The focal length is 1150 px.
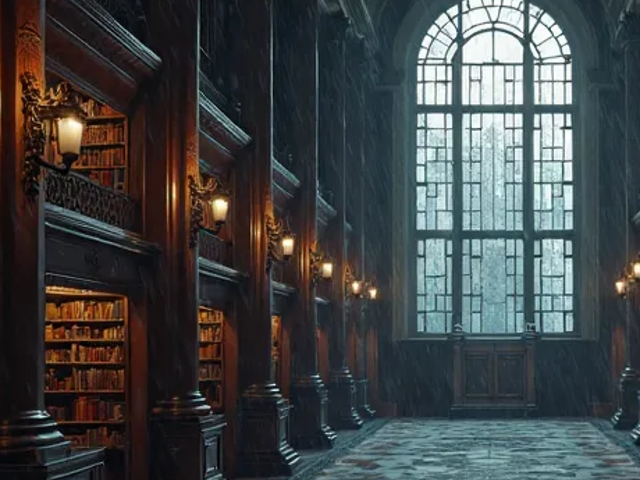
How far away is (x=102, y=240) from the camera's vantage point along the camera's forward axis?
1069 cm

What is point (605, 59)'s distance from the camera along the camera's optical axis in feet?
90.5

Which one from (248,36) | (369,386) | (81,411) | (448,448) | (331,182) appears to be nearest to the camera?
(81,411)

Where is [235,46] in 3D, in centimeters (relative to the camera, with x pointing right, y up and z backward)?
(-112, 262, -1595)

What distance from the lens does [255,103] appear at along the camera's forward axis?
15805 mm

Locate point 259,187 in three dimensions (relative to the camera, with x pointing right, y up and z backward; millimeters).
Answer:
(-802, 714, -15844)

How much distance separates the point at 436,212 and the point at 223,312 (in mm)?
14001

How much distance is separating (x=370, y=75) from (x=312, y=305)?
34.9 feet

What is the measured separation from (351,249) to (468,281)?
4285 millimetres

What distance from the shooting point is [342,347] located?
23.0m

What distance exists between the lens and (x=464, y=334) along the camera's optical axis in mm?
27085

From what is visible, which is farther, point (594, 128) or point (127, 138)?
point (594, 128)

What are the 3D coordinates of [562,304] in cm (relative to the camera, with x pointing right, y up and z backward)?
(589, -156, -2762)

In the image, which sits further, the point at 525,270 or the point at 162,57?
the point at 525,270

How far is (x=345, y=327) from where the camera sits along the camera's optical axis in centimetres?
2328

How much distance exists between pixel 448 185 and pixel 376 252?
101 inches

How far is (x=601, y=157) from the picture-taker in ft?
89.4

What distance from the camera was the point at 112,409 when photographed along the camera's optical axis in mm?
12105

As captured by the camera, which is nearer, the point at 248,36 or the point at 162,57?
the point at 162,57

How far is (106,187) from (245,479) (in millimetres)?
5176

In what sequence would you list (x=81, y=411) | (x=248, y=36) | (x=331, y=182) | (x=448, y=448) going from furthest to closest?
(x=331, y=182) → (x=448, y=448) → (x=248, y=36) → (x=81, y=411)

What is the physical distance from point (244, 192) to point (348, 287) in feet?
27.0

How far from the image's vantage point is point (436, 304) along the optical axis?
1112 inches
